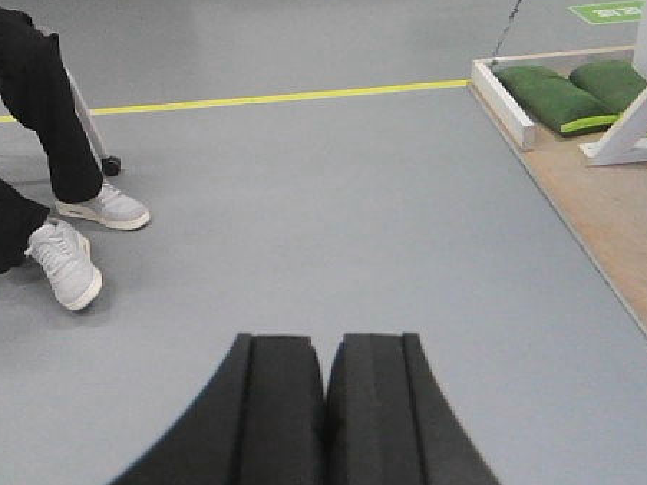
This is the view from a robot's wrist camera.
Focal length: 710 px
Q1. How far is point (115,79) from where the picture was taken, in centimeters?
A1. 266.8 cm

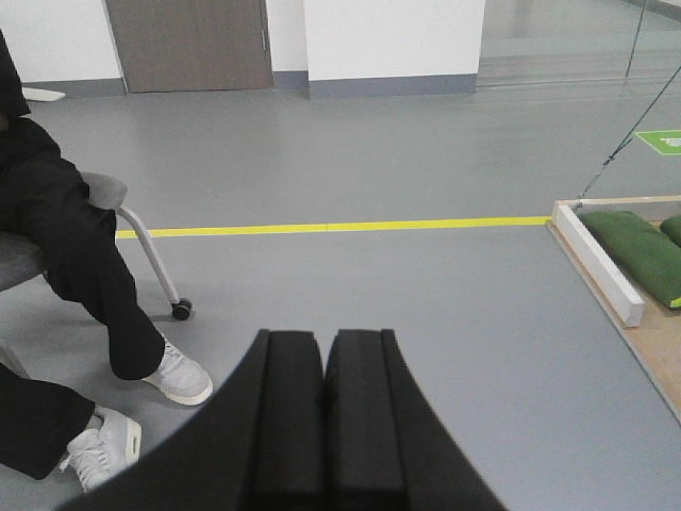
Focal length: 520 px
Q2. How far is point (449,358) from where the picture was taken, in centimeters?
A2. 131.7 cm

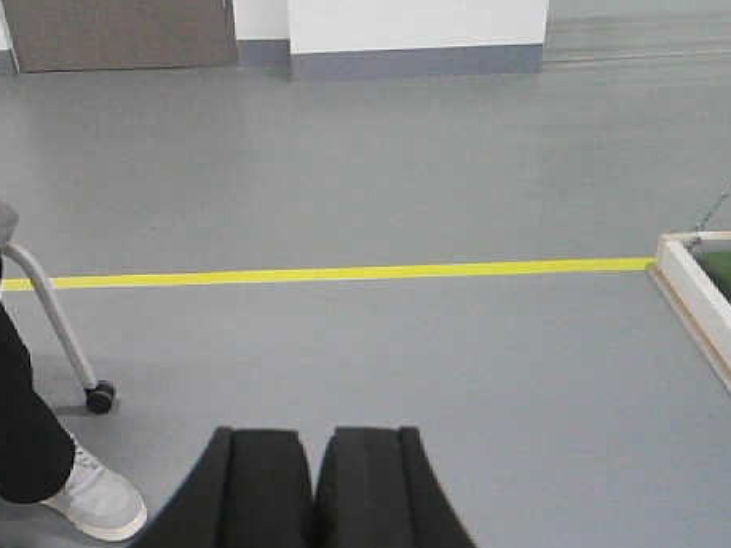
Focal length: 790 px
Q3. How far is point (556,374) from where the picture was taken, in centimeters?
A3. 153.7 cm

